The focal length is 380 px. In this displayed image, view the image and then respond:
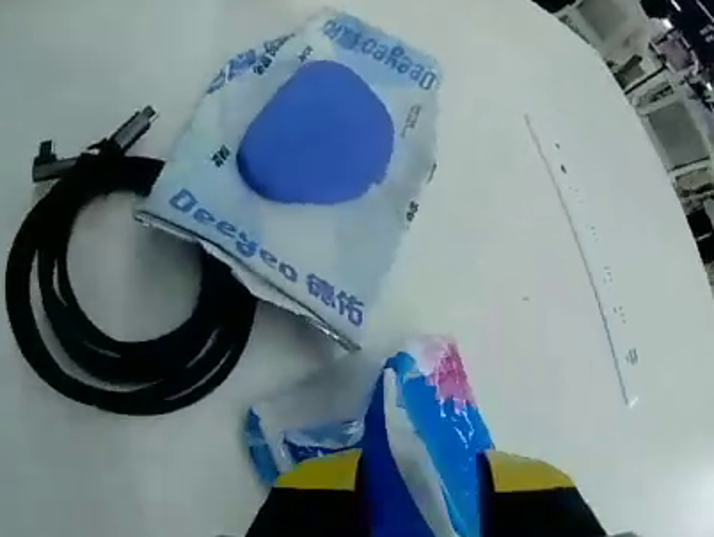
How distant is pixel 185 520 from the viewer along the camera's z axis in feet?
0.36

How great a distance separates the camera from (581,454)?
0.20 metres

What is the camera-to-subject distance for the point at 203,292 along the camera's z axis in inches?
5.65

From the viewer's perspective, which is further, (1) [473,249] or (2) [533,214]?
(2) [533,214]

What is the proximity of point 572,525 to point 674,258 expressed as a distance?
0.60 metres

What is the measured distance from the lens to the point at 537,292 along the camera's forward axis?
23.7cm

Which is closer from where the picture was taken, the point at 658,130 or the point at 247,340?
the point at 247,340

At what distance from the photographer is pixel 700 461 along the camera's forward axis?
0.29m

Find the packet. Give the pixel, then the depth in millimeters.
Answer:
[423,488], 106 millimeters

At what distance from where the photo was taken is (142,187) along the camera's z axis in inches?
5.77

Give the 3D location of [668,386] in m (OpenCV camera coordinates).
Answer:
(0.344, 0.130, 0.295)

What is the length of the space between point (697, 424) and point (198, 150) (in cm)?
60.4

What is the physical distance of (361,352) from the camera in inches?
6.59

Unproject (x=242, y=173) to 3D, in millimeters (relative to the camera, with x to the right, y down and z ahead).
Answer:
(-54, -43, 163)

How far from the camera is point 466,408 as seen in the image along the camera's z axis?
15.4 cm

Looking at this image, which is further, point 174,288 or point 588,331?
point 588,331

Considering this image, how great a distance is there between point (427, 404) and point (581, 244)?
250 millimetres

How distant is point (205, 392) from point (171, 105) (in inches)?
5.67
